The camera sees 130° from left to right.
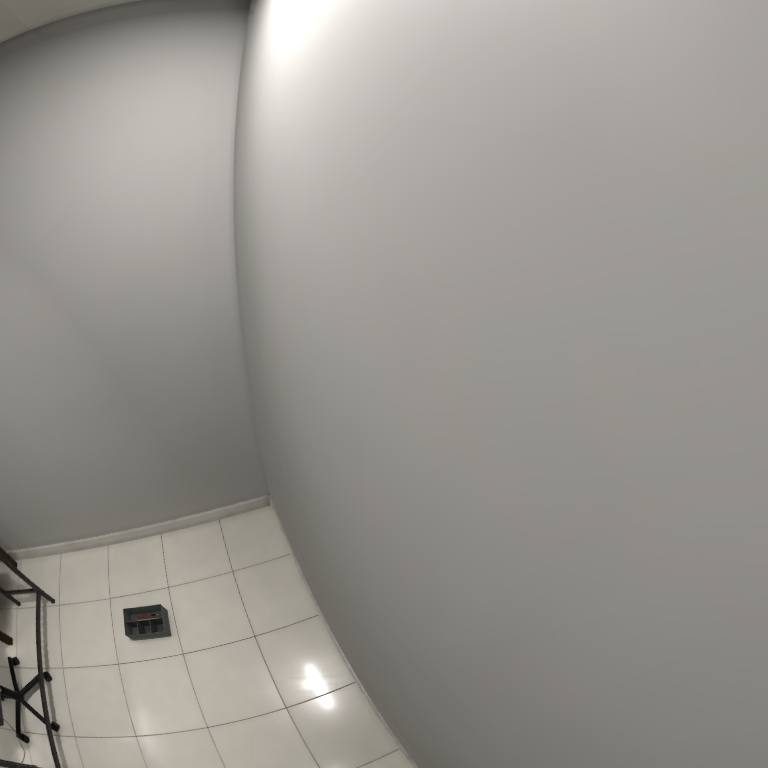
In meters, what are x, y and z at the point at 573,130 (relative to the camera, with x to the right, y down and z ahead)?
(0.075, -0.101, 0.093)

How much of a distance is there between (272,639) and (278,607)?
7.28 inches

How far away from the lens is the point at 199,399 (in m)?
1.38

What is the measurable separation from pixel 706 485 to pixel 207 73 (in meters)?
1.47

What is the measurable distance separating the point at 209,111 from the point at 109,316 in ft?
2.78

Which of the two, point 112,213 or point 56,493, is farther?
point 56,493

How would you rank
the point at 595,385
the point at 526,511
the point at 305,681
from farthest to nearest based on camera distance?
the point at 305,681, the point at 526,511, the point at 595,385

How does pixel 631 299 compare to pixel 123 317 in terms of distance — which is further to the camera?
pixel 123 317

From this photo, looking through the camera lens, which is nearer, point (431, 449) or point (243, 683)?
point (431, 449)

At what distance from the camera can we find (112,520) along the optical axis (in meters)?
1.40

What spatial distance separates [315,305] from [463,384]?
26.0 cm

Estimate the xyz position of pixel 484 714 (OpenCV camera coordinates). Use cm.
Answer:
(11.2, 36.8, 23.6)

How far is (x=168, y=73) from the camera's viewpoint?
629 mm

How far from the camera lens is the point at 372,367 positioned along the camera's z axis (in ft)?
0.97

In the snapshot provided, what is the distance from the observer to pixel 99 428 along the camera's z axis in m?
1.16

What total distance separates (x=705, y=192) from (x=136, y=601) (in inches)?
88.05

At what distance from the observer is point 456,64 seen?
0.411 feet

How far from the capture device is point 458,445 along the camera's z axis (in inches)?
8.26

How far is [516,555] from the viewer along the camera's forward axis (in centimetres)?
17.6

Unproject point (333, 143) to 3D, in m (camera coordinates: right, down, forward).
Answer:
(-0.049, -0.235, 0.270)

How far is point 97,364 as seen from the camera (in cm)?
103.8

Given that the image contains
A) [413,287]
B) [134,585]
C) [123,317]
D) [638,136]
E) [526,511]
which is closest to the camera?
[638,136]

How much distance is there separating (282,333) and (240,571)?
1.59 meters
